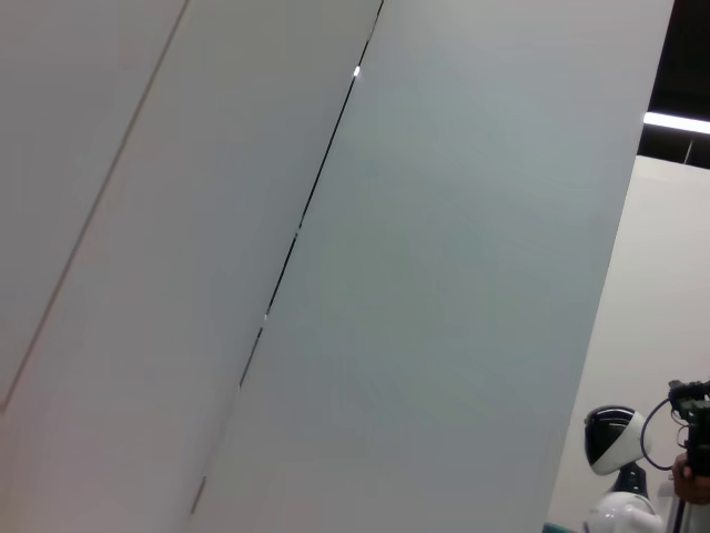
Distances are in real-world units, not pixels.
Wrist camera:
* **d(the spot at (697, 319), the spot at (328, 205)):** 205.4 cm.
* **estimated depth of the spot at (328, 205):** 92.1 cm.
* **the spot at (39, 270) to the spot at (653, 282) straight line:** 248.7 cm.
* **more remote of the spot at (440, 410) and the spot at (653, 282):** The spot at (653, 282).
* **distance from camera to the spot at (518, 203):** 88.5 cm.
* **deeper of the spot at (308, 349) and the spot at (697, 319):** The spot at (697, 319).
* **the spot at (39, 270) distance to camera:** 47.3 cm.
